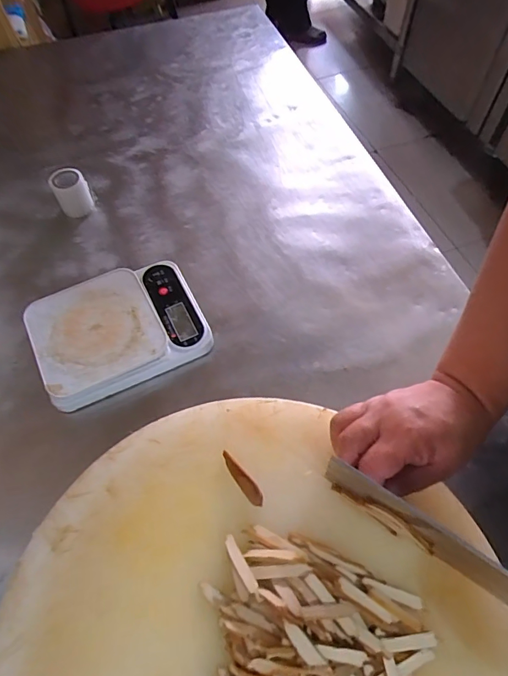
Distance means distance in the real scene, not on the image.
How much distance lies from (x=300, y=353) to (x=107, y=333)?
0.228m

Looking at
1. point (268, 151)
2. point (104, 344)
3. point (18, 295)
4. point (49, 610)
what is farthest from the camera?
point (268, 151)

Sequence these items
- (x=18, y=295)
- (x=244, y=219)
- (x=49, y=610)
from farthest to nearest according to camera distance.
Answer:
(x=244, y=219) → (x=18, y=295) → (x=49, y=610)

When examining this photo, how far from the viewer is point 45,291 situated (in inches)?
22.17

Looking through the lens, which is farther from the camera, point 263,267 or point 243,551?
point 263,267

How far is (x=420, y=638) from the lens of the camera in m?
0.313

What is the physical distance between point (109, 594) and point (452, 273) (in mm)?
538

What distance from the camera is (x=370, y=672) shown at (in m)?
0.306

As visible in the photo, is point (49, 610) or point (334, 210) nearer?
point (49, 610)

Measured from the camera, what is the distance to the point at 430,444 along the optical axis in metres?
0.331

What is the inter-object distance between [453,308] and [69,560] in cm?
49.8

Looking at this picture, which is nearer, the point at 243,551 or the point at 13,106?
the point at 243,551

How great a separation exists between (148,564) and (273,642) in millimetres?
116

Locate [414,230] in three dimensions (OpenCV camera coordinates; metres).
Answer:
(0.231, -0.155, 0.619)

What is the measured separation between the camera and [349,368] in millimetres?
502

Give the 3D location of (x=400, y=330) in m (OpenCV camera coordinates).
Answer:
(0.180, -0.010, 0.527)

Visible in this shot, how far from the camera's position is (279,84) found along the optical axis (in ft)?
2.658

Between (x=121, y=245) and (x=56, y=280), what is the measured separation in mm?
101

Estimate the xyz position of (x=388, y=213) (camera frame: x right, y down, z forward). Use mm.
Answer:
(197, -182, 630)

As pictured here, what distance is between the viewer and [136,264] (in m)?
0.598

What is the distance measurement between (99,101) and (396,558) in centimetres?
86.8

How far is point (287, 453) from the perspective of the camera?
15.46 inches

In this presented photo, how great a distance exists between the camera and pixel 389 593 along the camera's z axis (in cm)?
32.7
